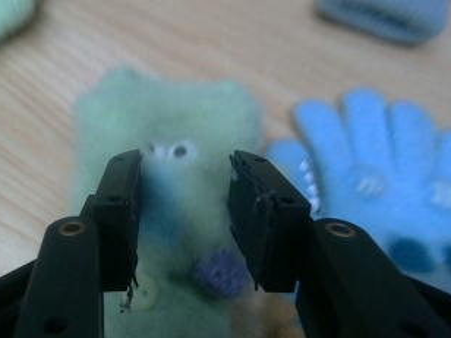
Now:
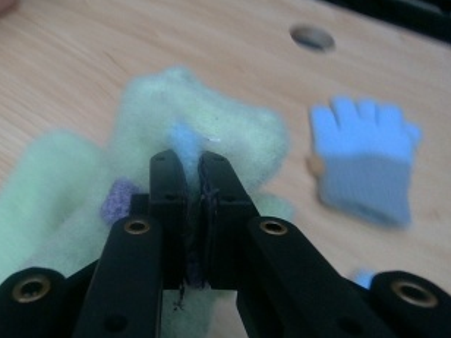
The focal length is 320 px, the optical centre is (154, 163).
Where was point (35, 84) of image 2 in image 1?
out of view
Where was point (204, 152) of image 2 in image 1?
moved
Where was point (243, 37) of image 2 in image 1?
out of view
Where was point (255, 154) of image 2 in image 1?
moved
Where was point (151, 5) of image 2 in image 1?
out of view
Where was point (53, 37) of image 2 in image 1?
out of view
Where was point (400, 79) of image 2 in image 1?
out of view
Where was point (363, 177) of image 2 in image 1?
out of view
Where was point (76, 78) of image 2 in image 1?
out of view
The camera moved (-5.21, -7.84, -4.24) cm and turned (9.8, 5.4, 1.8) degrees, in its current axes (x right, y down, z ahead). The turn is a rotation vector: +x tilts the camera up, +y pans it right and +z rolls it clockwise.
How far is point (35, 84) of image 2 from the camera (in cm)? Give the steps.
Match in image 1: out of view, so can't triangulate
Depth: about 28.0 cm
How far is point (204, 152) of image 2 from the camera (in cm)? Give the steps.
Match in image 1: it moved, so can't triangulate
Depth: about 9.3 cm
